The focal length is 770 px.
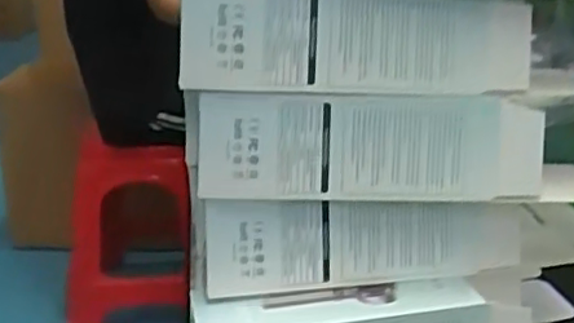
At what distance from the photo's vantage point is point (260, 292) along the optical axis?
1.459 ft

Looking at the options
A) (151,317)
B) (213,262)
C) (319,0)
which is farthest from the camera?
(151,317)

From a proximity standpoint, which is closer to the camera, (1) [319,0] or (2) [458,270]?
(1) [319,0]

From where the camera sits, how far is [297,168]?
0.42m

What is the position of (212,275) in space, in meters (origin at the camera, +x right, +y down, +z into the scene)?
(-0.042, 0.064, 0.435)

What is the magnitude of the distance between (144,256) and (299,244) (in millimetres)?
2036

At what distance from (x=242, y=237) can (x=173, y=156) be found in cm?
149.4

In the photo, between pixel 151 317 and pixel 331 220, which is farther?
pixel 151 317

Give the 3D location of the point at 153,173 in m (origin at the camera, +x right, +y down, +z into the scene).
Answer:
(-0.330, 0.030, 1.914)

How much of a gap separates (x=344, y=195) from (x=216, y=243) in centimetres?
7.7

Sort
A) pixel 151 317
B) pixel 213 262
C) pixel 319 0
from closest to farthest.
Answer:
pixel 319 0 → pixel 213 262 → pixel 151 317

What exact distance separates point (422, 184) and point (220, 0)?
0.15 meters

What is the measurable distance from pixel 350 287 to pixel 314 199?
0.06m

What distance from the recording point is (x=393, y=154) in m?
0.43

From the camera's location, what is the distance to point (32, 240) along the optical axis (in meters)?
2.34

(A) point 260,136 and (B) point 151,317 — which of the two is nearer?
(A) point 260,136

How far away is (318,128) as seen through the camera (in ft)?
1.39

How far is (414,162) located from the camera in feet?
1.40

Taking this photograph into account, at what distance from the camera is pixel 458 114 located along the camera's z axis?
0.42m

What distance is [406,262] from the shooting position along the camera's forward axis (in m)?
0.46

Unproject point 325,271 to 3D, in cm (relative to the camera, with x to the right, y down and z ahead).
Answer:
(2.2, 6.4, 44.9)

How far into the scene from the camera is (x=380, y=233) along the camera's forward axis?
445mm

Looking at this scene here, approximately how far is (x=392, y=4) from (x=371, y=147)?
0.08 metres
